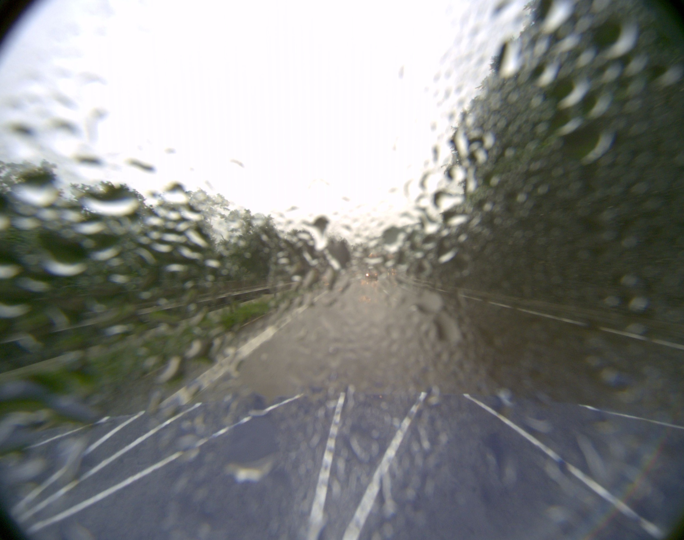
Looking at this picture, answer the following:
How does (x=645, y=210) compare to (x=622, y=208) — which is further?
(x=622, y=208)

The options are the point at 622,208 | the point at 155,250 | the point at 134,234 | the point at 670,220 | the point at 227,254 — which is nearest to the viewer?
the point at 670,220

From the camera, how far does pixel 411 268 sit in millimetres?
46088

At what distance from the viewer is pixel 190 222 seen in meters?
34.7

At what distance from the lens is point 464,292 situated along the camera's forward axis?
1500 cm

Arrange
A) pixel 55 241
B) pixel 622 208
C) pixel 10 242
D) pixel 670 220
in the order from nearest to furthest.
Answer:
pixel 670 220 < pixel 622 208 < pixel 10 242 < pixel 55 241

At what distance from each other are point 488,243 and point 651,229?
8350 mm

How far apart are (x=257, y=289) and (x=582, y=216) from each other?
2219cm

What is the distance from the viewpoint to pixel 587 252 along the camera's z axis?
809 cm

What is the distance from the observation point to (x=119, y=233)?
23.4 m

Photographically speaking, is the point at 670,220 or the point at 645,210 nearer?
the point at 670,220

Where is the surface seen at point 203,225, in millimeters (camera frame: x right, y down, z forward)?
(-24624, -8347, 42193)

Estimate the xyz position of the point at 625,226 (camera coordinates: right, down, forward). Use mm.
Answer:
(8353, -1358, 7100)

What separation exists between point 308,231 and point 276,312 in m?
64.8

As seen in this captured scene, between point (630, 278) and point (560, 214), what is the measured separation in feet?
13.3

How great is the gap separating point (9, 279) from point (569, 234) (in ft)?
69.3

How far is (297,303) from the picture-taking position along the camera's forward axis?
12005 mm

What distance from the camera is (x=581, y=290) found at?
7957 millimetres

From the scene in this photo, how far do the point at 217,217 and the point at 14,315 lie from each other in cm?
3506

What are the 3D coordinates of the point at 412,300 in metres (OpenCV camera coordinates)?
(3.55, 1.44, 12.34)

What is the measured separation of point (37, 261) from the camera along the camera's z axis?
9.75 meters

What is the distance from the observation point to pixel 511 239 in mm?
12502

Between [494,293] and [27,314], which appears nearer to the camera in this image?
[27,314]
